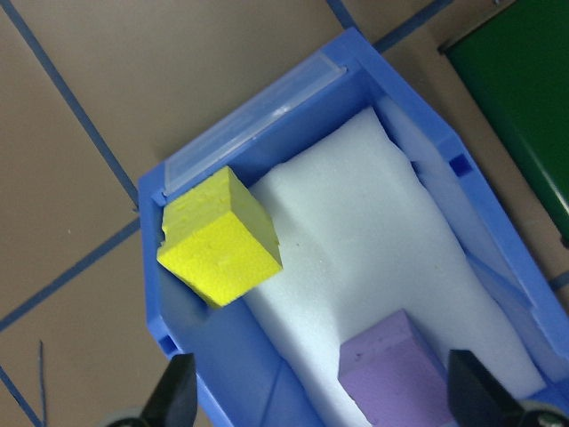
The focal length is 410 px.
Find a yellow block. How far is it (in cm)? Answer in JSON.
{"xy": [220, 246], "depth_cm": 25.9}
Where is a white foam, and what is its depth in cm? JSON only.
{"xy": [370, 249], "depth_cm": 32.5}
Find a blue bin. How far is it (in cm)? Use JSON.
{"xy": [247, 387], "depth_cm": 29.1}
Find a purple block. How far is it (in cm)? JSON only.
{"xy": [392, 374], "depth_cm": 28.3}
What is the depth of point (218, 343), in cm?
28.9
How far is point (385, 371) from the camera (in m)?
0.284
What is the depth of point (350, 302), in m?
0.333
